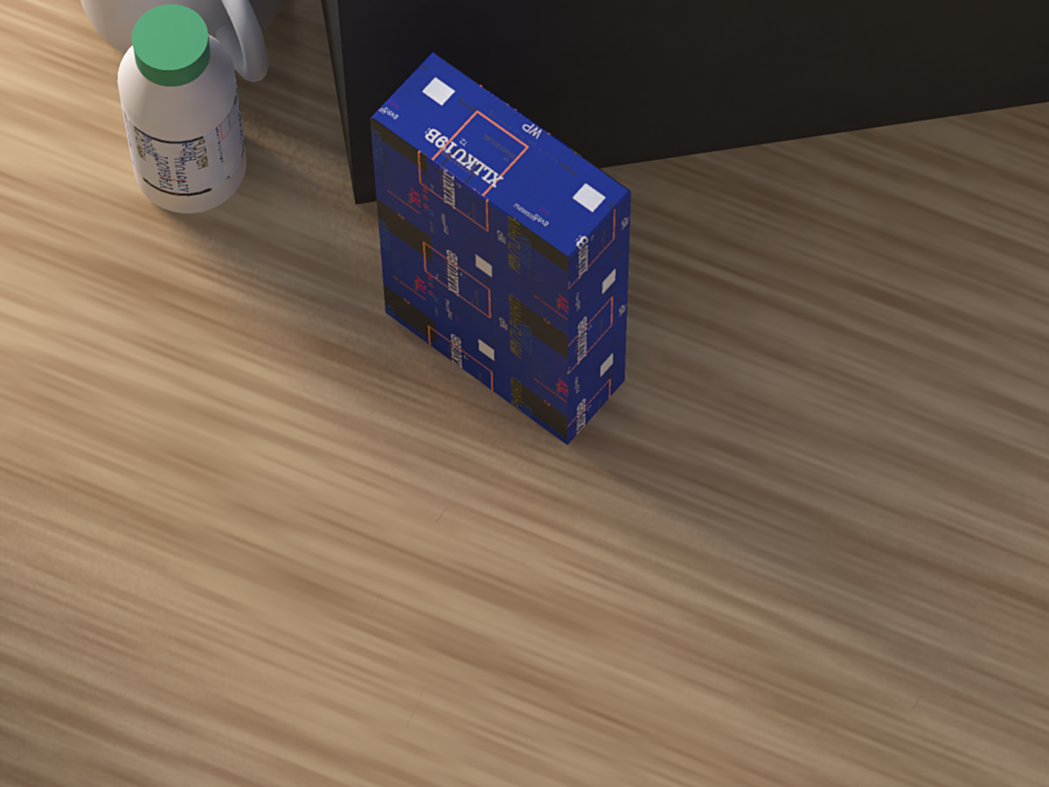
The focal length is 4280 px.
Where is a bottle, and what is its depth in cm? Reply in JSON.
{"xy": [181, 112], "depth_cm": 169.5}
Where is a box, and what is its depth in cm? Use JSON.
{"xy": [502, 247], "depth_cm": 160.5}
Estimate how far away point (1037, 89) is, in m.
1.772
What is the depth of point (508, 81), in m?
1.695
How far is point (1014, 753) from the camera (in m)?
1.658
